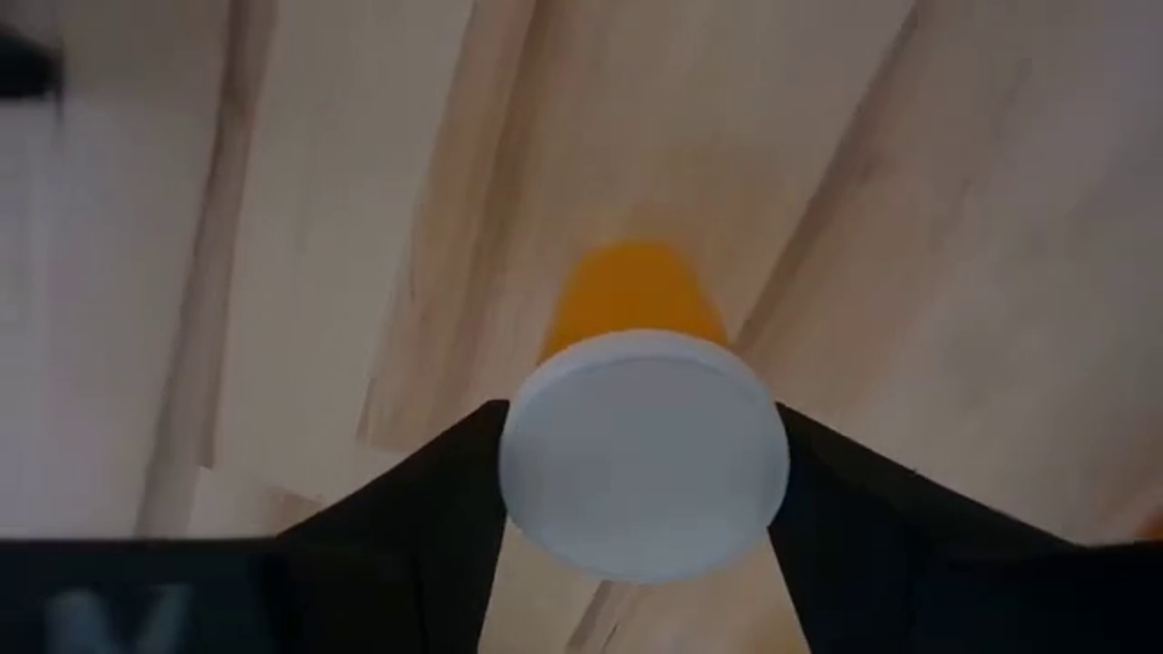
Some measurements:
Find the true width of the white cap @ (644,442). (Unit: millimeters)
Looks like 41 millimeters.
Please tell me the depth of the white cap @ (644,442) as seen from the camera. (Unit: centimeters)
8.5 centimeters, roughly.
